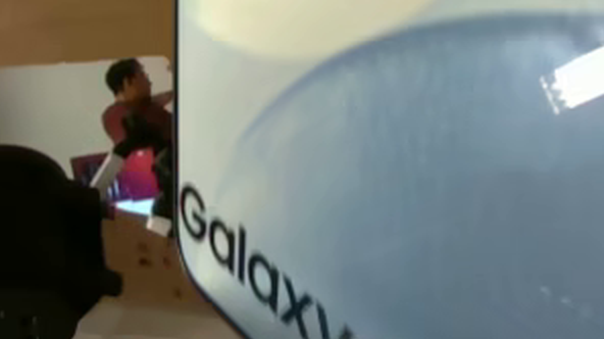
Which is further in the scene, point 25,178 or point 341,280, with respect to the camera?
point 25,178

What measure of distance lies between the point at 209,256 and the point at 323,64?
0.138 ft

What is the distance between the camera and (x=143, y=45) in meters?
0.891

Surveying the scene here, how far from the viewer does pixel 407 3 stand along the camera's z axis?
0.194ft

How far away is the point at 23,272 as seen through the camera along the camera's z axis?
276mm

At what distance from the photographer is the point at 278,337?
0.289ft

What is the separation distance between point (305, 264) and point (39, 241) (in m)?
0.239

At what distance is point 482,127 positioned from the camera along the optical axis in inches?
2.15

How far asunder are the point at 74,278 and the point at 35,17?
62.7cm

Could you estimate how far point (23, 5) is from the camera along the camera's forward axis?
31.98 inches

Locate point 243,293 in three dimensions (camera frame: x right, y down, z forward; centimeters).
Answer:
(-0.8, 1.7, 9.4)

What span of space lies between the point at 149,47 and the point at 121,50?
0.037 meters

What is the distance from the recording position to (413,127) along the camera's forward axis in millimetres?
61

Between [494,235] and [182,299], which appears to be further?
[182,299]

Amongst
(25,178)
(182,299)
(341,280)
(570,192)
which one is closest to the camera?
(570,192)

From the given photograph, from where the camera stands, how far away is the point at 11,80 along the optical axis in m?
3.477

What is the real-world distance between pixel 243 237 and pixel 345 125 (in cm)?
2.9

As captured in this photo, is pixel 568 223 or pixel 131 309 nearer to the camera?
pixel 568 223

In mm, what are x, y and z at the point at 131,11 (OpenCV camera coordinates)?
(-219, -205, 862)

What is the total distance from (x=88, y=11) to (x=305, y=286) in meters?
0.836

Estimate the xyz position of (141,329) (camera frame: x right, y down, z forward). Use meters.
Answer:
(-0.074, 0.075, 0.317)

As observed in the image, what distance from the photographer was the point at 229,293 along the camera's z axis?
98 millimetres

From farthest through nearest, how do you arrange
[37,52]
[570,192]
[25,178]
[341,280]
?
[37,52], [25,178], [341,280], [570,192]
